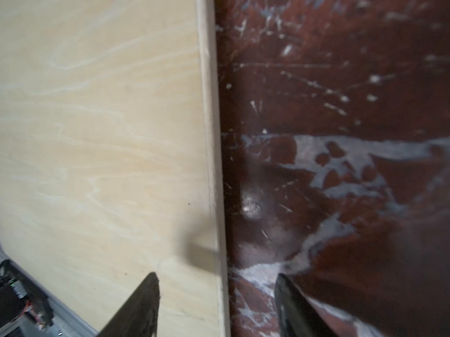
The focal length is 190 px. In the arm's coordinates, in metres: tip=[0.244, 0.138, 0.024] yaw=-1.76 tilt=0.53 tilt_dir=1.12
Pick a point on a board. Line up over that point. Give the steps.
Board: at (83, 107)
Going straight down, the gripper lands at: (223, 270)
Offset right in the image ≈ -0.085 m
Offset up in the image ≈ 0.075 m
Image right, in the arm's axes = (cos(yaw), sin(yaw)) = (cos(-1.76), sin(-1.76)) = (-0.188, -0.982)
Image up, in the arm's axes = (-sin(yaw), cos(yaw)) = (0.982, -0.188)
Move = offset right × image right + offset up × image up = -0.085 × (-0.188, -0.982) + 0.075 × (0.982, -0.188) = (0.090, 0.069) m
Target = tip + move = (0.244, 0.138) + (0.090, 0.069) = (0.334, 0.207) m
Length of the move = √(0.090² + 0.069²) = 0.113 m
Lined up to begin with (within 0.02 m)? 0.113 ≥ 0.02, so no
